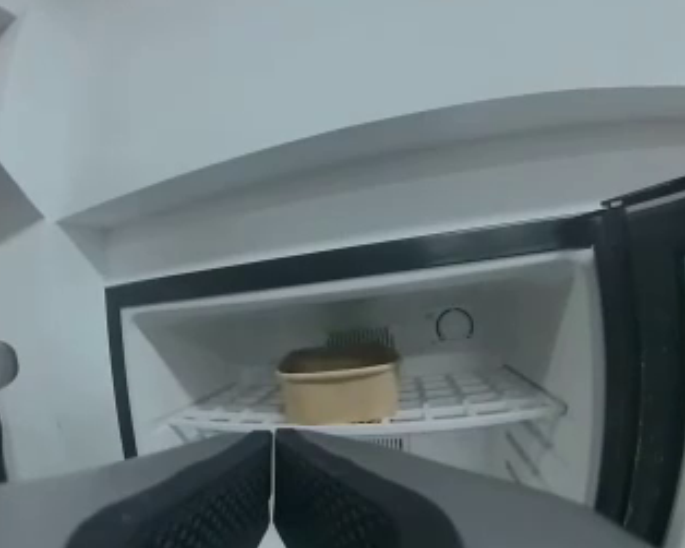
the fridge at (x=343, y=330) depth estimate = 44 centimetres.
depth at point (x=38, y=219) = 62 centimetres.
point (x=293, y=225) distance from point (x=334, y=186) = 12 centimetres.
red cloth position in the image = Not found.
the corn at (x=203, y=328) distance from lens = No corn visible.
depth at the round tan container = 25 centimetres.
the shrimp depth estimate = No shrimp in view.
